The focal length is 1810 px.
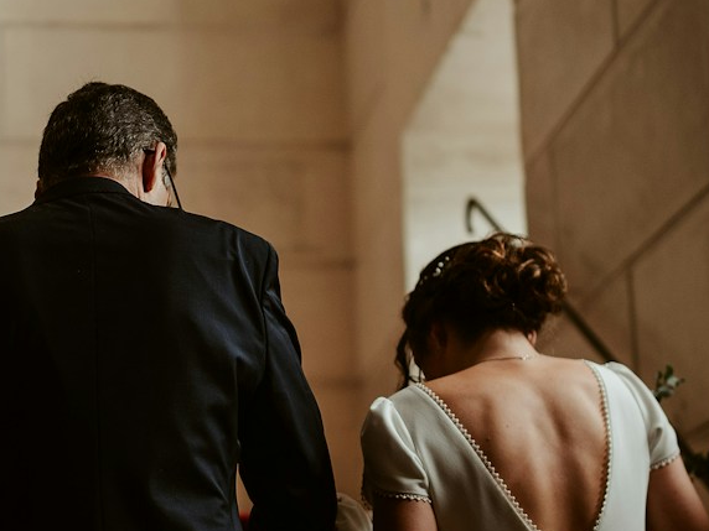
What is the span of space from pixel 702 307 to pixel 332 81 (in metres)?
4.19

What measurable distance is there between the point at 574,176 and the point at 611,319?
0.49 m

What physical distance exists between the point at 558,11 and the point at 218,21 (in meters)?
3.10

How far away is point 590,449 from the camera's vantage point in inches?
104

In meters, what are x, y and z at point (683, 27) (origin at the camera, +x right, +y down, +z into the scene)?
(0.76, -0.55, 4.30)

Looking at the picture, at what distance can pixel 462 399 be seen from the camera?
2677mm

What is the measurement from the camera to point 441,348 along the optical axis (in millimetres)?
2845

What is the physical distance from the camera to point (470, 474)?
2.61 m

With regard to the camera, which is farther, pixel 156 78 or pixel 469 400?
pixel 156 78

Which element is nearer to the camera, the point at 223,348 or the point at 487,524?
the point at 223,348

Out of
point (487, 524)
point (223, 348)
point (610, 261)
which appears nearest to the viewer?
point (223, 348)

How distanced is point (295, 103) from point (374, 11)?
2.14 feet

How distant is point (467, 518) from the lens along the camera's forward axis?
2.60 m

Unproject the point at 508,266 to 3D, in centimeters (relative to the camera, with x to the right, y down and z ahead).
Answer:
(23, 0, 280)

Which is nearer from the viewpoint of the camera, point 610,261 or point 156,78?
point 610,261

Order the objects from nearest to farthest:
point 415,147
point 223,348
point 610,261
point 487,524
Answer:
point 223,348 < point 487,524 < point 610,261 < point 415,147

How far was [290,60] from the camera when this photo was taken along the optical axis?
8134 millimetres

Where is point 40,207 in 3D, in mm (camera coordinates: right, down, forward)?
(-390, -73, 2239)

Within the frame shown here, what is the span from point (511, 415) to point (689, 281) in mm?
1683

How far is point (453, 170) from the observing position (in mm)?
7156

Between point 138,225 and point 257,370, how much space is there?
0.23 meters

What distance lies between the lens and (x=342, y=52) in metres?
8.19

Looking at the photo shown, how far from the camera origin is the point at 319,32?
8191 mm
